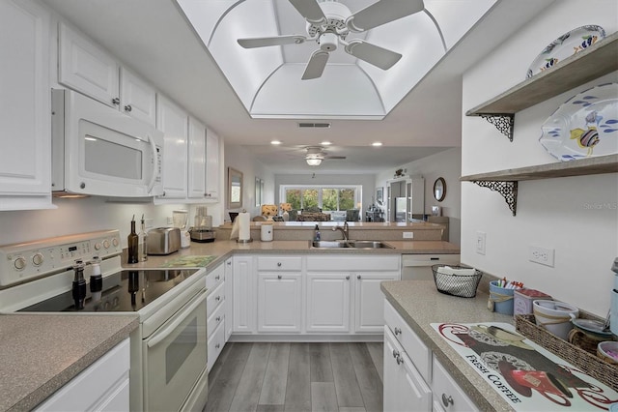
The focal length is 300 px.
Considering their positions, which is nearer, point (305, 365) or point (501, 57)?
point (501, 57)

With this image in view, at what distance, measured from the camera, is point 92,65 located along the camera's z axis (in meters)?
1.44

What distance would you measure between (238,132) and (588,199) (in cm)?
300

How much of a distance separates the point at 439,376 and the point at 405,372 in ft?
1.08

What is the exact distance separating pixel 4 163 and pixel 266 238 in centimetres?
226

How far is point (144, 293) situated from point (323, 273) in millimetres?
1590

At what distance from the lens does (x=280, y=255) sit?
272 centimetres

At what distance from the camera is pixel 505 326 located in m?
1.13

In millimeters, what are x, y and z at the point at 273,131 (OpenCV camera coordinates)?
(-384, -815, 3219)

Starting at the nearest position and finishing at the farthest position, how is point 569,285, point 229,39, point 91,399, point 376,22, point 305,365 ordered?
point 91,399, point 569,285, point 376,22, point 229,39, point 305,365

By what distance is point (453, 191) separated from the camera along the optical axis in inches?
207

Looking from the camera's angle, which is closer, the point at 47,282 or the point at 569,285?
the point at 569,285

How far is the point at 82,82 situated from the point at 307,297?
222 centimetres

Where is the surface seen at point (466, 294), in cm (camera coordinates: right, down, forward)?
(77, 43, 144)

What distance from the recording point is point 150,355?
124 centimetres

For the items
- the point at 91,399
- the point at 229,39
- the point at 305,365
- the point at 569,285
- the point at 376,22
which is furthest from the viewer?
the point at 305,365

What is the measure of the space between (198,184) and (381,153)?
4294 mm

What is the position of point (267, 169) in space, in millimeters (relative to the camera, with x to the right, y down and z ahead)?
(-1285, -1134, 9250)

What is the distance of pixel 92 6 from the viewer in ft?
4.07

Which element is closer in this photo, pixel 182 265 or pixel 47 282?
pixel 47 282

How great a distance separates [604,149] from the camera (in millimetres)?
894

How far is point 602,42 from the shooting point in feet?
2.53

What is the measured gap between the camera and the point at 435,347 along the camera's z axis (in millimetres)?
981
